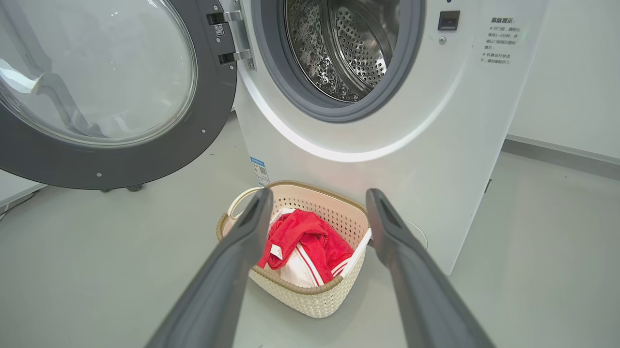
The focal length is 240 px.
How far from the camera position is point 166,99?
1.385 ft

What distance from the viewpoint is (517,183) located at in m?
0.680

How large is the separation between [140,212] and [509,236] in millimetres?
1072

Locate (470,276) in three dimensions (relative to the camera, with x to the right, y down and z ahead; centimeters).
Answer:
(32.8, 16.8, 47.2)

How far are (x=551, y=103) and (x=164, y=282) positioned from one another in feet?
3.869

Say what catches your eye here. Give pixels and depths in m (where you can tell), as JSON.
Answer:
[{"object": "perforated steel drum", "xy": [358, 48]}, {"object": "washing machine door", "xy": [213, 121], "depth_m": 0.504}, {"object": "white washing machine", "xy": [387, 159], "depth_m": 0.408}]

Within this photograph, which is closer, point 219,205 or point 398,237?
point 398,237

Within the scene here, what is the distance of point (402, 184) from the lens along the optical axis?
0.418 metres

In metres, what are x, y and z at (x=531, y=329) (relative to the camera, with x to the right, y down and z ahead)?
(0.369, 0.227, 0.373)

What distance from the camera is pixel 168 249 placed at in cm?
64.0

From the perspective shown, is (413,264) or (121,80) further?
(121,80)

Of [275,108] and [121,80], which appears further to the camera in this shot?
[275,108]

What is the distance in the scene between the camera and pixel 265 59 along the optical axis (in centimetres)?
48.2

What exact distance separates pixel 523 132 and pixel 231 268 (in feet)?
3.355

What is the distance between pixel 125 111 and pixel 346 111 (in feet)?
1.243

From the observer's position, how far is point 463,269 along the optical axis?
485 millimetres

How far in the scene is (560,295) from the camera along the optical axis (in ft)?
1.340

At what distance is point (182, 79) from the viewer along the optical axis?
42.4 cm
